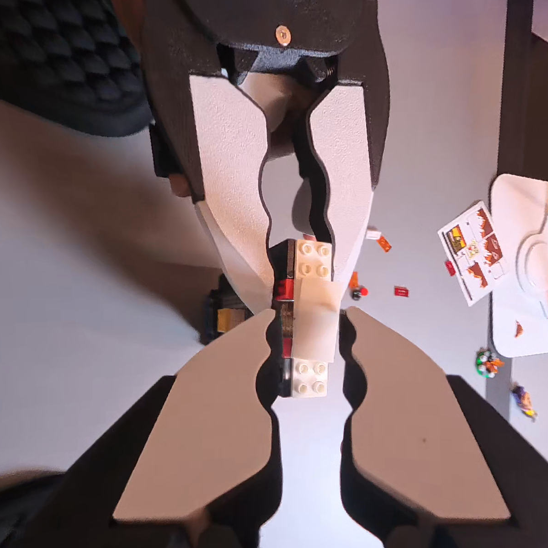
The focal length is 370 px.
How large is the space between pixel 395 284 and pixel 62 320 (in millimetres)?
297

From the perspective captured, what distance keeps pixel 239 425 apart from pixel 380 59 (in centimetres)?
15.8

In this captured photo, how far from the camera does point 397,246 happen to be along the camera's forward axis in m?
0.388

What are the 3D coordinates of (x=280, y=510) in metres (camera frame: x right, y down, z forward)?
(0.006, 0.218, 0.308)

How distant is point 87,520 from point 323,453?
0.311 metres

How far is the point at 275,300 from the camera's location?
15.7 cm

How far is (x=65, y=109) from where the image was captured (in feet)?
0.941

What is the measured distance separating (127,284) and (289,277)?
0.613ft

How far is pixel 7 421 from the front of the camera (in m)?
0.258

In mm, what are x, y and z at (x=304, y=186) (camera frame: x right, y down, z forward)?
(18, -44, 206)

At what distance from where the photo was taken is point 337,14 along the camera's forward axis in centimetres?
15.5

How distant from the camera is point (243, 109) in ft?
0.489

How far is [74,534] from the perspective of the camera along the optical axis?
2.26 inches

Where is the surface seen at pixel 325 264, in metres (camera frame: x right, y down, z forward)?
(0.022, -0.003, 0.153)

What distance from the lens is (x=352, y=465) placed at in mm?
65

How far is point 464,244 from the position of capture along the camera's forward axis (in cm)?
42.0
